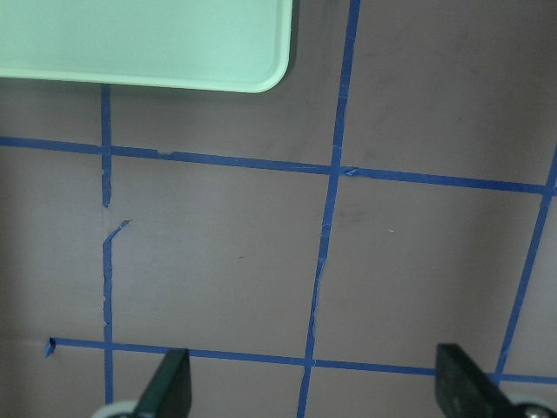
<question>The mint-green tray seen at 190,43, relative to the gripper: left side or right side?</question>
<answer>left</answer>
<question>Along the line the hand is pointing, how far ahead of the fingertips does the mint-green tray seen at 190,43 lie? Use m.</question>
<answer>about 0.259 m</answer>
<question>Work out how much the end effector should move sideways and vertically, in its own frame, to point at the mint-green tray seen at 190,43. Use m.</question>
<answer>left: 0.103 m, then up: 0.196 m</answer>
